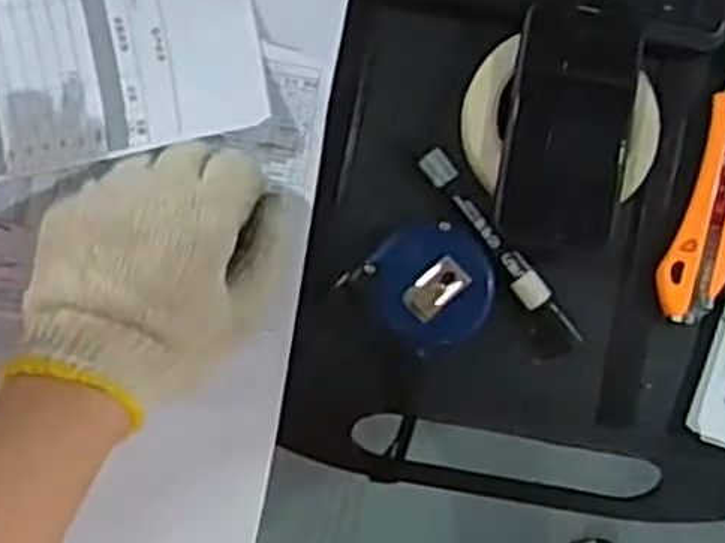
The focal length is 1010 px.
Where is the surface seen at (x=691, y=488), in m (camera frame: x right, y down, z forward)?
(0.184, 0.122, 0.557)

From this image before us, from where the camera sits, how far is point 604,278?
544 millimetres

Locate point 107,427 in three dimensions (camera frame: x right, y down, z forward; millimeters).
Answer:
(-114, 70, 466)

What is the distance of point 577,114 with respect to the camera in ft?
1.76

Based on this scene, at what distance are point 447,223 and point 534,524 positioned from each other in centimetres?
103.3

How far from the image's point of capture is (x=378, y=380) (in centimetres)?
53.8

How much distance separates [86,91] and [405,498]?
994 mm

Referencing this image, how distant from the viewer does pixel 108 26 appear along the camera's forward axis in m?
0.53

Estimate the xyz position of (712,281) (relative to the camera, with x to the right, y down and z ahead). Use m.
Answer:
(0.193, 0.006, 0.544)

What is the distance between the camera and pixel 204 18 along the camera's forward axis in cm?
53.0

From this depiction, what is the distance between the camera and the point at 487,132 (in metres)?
0.54

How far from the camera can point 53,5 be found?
1.721 ft

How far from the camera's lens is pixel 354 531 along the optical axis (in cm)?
140.6

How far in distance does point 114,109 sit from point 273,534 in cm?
97.8

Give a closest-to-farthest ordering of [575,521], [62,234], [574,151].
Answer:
[62,234]
[574,151]
[575,521]

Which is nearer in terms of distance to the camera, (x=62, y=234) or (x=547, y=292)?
(x=62, y=234)

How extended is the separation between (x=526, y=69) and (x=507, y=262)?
0.343 feet

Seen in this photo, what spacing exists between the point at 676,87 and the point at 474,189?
13.2 cm

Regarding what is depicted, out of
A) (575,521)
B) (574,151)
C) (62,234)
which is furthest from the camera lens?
(575,521)

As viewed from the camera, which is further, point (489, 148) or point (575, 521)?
point (575, 521)

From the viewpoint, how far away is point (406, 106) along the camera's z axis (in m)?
0.55

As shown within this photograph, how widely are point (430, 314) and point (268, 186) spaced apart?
0.11 m
